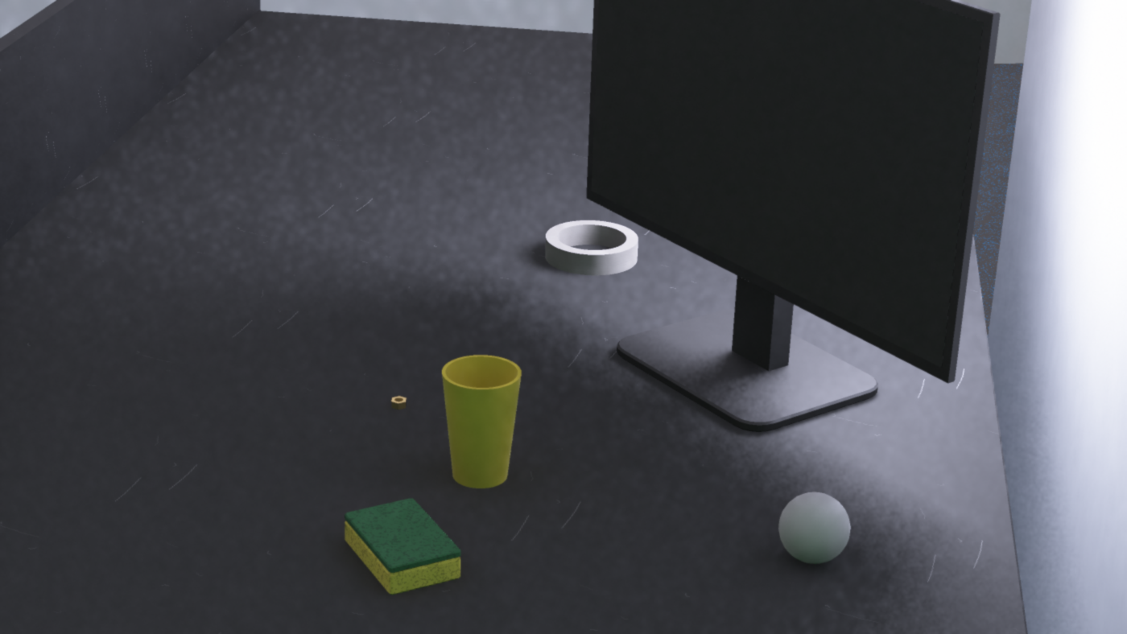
Relative to the sponge at pixel x=402, y=545, how far back does the surface at x=4, y=196 sit in m? Round it.
Answer:
~0.6 m
Measure how far the sponge at pixel x=402, y=545 and the monitor at pixel x=796, y=182 are from each other. (Unit: m) Round it.
Answer:
~0.5 m
Guess how far the monitor at pixel x=796, y=182 is from the lens. (Unit: m) Round it.
Answer:
~1.8 m
Give the depth of the cup at pixel x=480, y=417 relative to the camera. (Unit: m) Round it.
Answer:
~1.6 m
